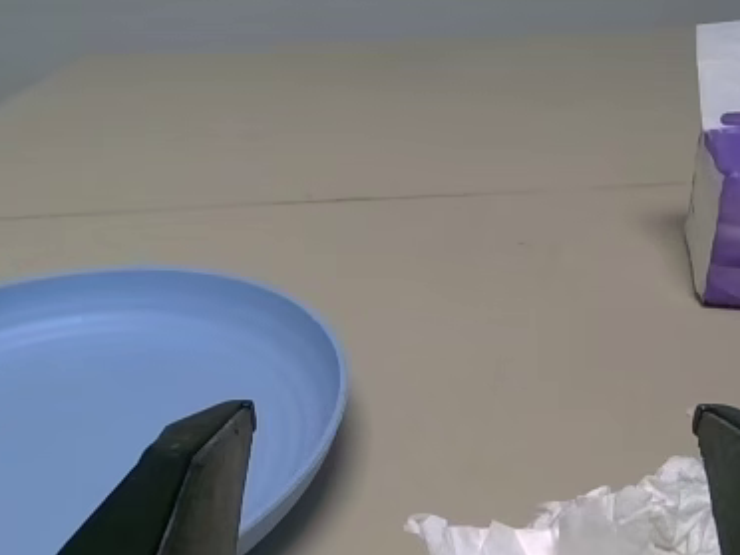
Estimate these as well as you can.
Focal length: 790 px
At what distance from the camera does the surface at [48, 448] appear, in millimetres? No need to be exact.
It's about 257mm away.
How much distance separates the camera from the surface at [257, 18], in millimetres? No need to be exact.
It's 1284mm away.
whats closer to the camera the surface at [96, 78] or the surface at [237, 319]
Should be the surface at [237, 319].
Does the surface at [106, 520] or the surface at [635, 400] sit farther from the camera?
The surface at [635, 400] is the farther one.
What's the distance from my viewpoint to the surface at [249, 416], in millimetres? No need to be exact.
Approximately 117mm.
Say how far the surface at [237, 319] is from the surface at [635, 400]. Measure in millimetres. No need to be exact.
~148mm
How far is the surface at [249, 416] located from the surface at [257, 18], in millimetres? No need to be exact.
Around 1253mm, point to point.
